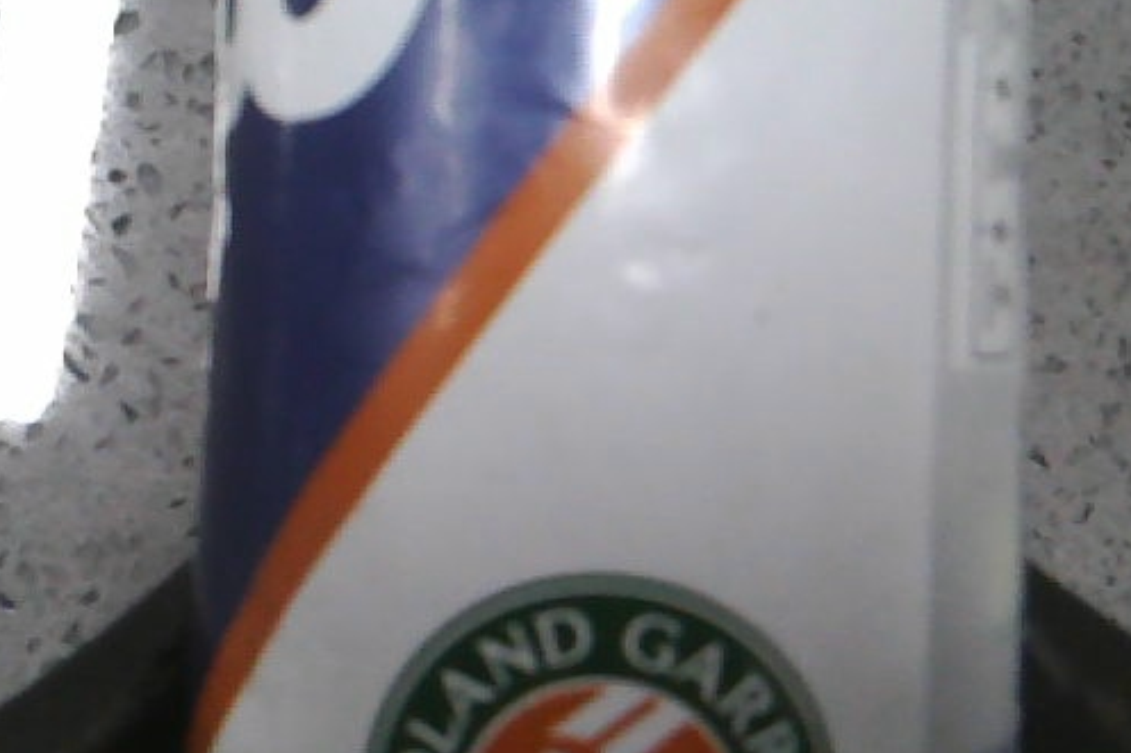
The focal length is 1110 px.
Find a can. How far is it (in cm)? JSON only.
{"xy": [617, 328], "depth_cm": 6.1}
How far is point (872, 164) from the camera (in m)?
0.064
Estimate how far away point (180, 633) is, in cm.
8.1
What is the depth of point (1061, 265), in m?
0.150
